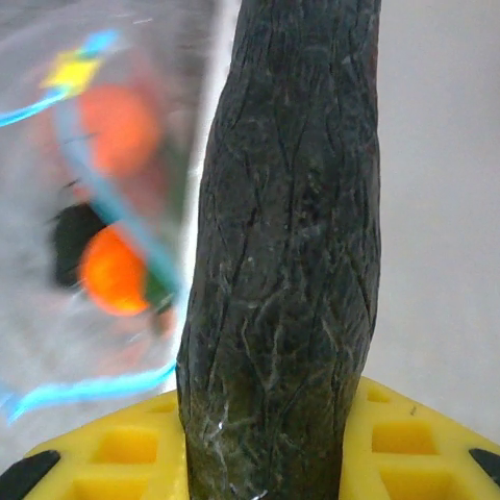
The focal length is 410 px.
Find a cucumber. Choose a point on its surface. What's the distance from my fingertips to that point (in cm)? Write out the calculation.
Where the fingertips would meet: pixel (262, 404), depth ≈ 9.3 cm
Cucumber: pixel (282, 229), depth ≈ 5.9 cm
Ahead = object depth - fingertip depth = 5.9 - 9.3 = -3.4 cm
Right of the fingertips ≈ 0.3 cm
Down from the fingertips ≈ -3.8 cm
Straight-line distance = √(ahead² + right² + down²) = √((-3.4)² + 0.3² + (-3.8)²) = 5.1 cm
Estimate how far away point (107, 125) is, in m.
0.354
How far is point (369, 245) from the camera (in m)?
0.061
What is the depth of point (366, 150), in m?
0.061
